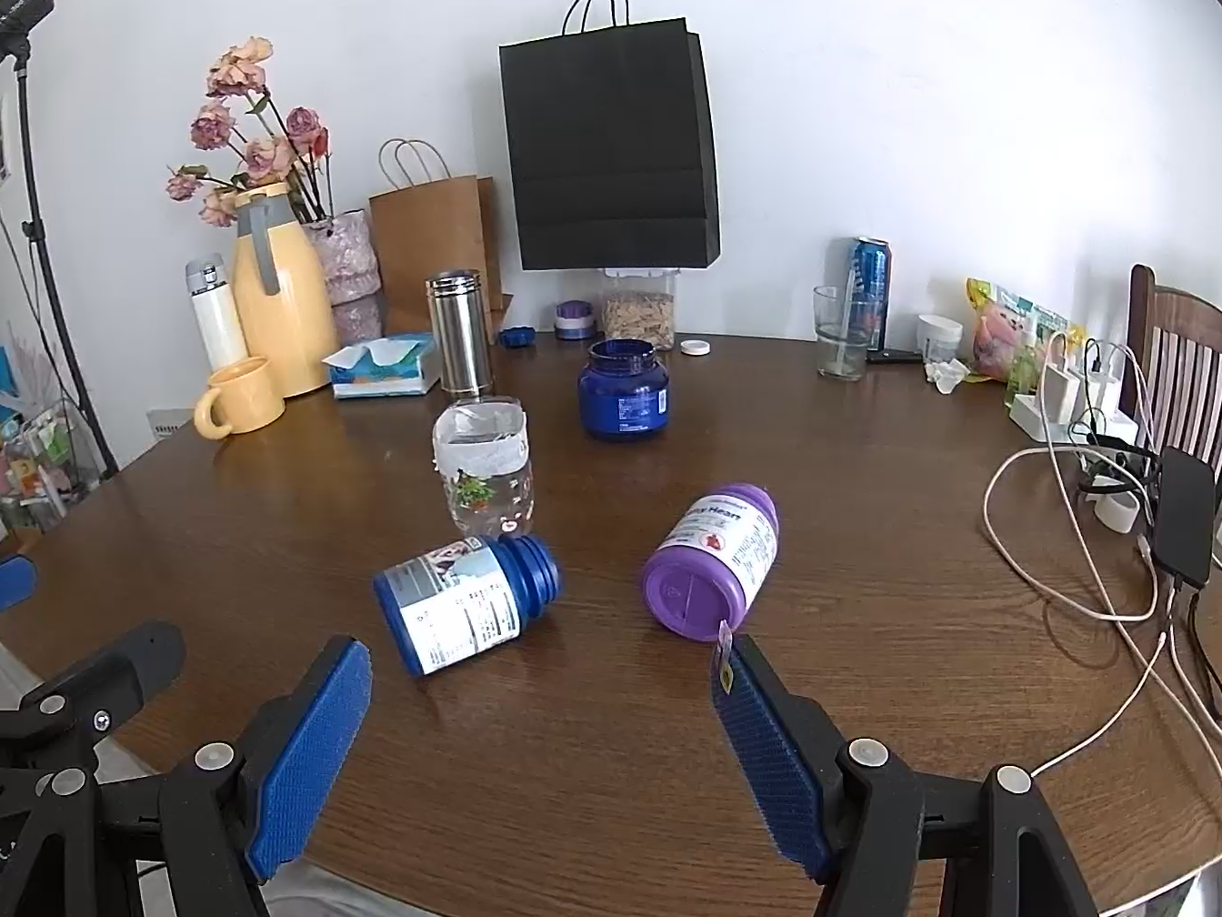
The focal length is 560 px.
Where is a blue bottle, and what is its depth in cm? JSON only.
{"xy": [623, 380], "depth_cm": 48.8}
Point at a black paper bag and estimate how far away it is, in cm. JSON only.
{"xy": [607, 114], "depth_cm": 55.7}
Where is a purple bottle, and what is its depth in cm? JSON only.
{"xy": [704, 578], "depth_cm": 28.0}
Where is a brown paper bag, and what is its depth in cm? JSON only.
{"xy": [436, 224], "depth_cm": 75.8}
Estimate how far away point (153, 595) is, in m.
0.383
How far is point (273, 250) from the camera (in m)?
0.630
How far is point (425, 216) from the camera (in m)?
0.759
